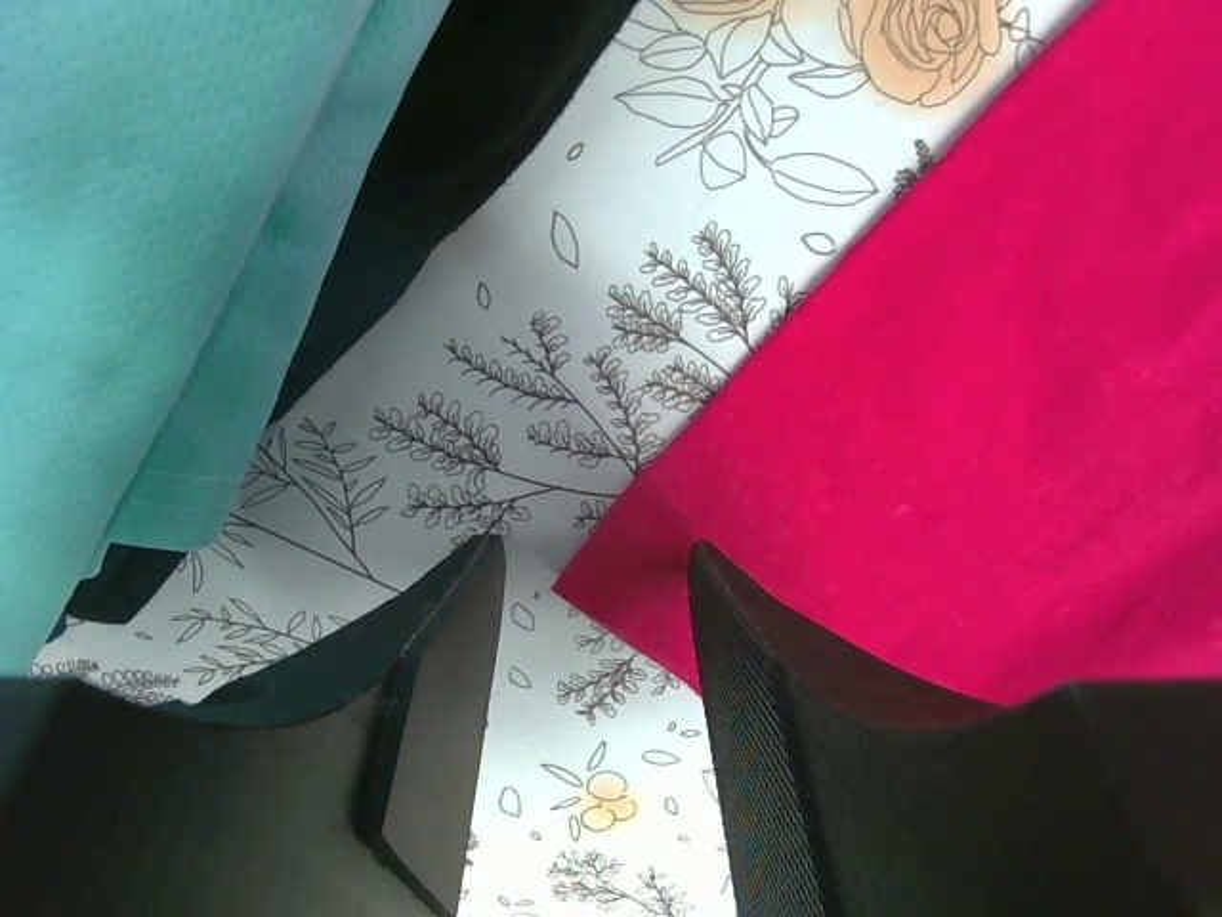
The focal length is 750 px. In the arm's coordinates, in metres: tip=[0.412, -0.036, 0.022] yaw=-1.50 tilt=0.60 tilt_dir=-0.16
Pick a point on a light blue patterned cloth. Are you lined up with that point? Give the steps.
Light blue patterned cloth: at (188, 144)
Where the gripper would land if it went straight down: (586, 548)
Offset right in the picture ≈ -0.049 m
Offset up in the picture ≈ 0.071 m
Picture right, in the arm's axes = (cos(yaw), sin(yaw)) = (cos(-1.50), sin(-1.50)) = (0.071, -0.997)
Picture up, in the arm's axes = (-sin(yaw), cos(yaw)) = (0.997, 0.071)
Move = offset right × picture right + offset up × picture up = -0.049 × (0.071, -0.997) + 0.071 × (0.997, 0.071) = (0.067, 0.054) m
New position = tip + move = (0.412, -0.036) + (0.067, 0.054) = (0.479, 0.018) m
Distance to move = √(0.067² + 0.054²) = 0.086 m
Lined up (within 0.02 m)? 0.086 ≥ 0.02, so no
